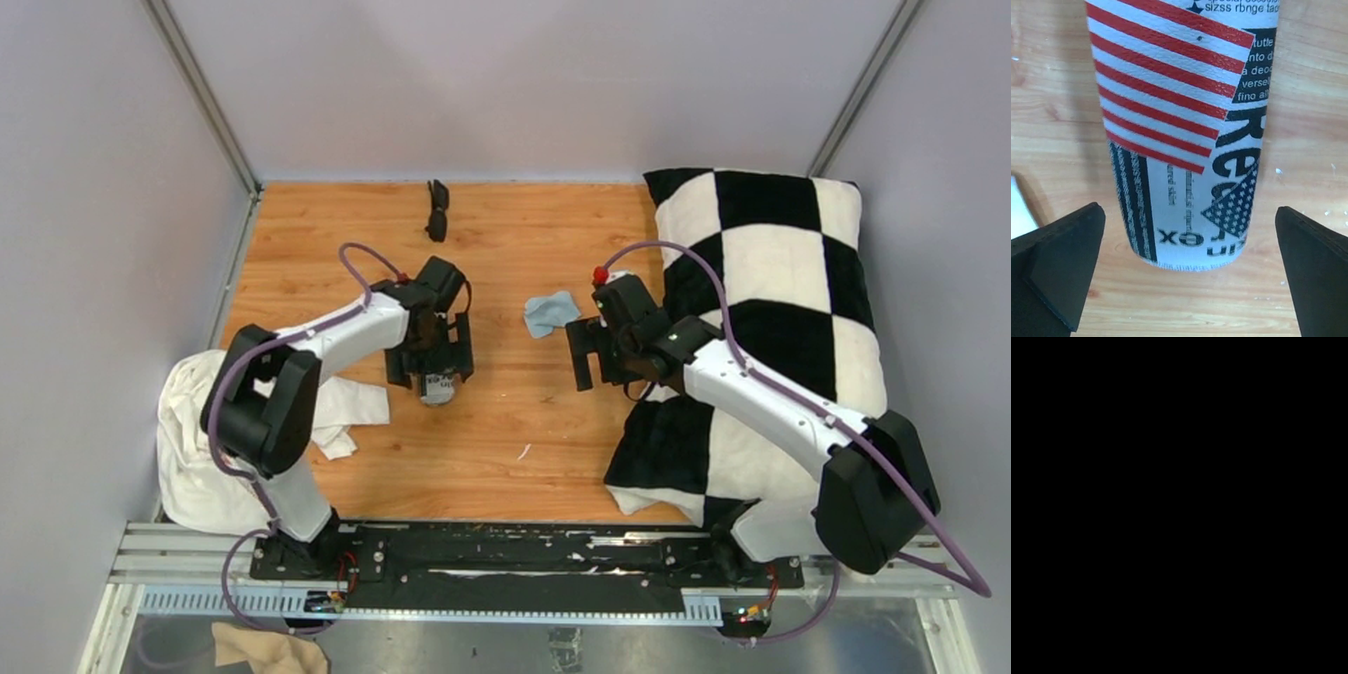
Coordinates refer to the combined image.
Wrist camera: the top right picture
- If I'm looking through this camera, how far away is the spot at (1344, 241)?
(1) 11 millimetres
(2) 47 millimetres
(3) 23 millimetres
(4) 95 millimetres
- 4
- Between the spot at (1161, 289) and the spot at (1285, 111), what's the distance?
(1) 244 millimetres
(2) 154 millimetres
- 2
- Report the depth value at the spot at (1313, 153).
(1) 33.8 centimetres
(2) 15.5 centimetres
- 2
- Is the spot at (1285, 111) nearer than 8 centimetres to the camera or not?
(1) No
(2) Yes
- 1
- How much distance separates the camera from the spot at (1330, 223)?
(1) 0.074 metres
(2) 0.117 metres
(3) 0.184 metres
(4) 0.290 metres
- 3
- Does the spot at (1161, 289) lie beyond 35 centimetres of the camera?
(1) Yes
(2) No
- 2
